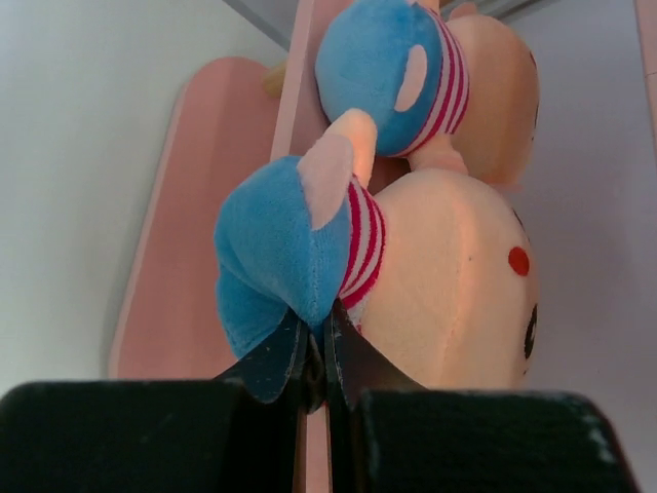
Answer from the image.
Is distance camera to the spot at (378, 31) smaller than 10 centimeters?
No
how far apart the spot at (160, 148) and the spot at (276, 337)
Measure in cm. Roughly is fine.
32 centimeters
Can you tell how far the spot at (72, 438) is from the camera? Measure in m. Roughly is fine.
0.03 meters
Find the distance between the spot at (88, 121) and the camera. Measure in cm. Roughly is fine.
32 centimeters
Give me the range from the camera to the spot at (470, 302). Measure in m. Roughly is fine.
0.16 meters
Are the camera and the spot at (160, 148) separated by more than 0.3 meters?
Yes
